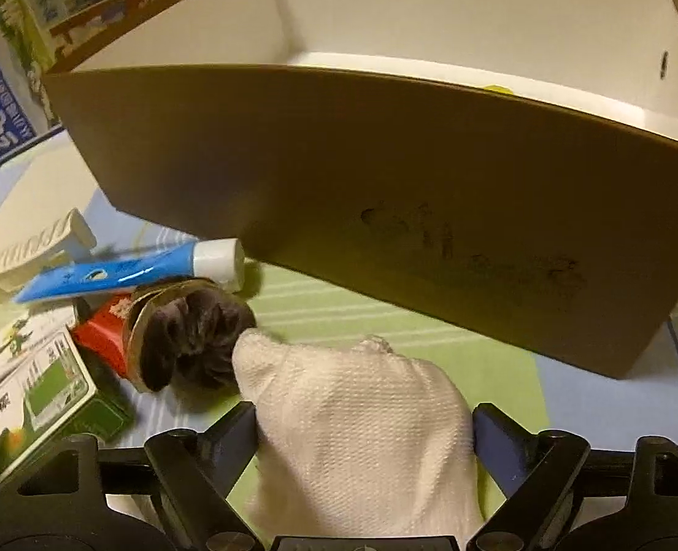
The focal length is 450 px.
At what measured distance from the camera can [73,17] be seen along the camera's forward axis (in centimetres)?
35.4

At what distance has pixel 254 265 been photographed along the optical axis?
10.15 inches

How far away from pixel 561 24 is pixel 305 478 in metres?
0.35

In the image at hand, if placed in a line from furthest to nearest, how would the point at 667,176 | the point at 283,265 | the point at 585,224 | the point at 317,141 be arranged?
the point at 283,265, the point at 317,141, the point at 585,224, the point at 667,176

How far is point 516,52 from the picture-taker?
1.063ft

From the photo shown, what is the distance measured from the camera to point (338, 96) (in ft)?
0.45

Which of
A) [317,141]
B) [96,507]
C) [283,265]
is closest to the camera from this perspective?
[96,507]

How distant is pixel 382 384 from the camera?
12.2cm

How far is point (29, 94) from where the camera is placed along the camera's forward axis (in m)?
0.39

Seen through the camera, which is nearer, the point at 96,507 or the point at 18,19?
the point at 96,507

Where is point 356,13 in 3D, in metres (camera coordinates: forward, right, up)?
(0.369, 0.013, 0.239)

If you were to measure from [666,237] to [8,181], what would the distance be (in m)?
0.56

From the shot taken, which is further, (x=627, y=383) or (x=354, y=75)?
(x=627, y=383)

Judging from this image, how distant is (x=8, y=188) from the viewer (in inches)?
15.47

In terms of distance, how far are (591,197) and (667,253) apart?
1.25 inches

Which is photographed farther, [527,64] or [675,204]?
[527,64]

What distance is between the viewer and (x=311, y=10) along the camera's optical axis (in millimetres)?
385

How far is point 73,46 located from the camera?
1.239 ft

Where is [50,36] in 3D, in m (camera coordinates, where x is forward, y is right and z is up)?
(0.358, -0.301, 0.251)

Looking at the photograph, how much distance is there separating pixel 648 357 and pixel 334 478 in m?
0.16

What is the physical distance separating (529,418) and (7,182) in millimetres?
528

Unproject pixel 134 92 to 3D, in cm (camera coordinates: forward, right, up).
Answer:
(18.8, -9.6, 8.6)

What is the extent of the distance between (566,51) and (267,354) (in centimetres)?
32.7
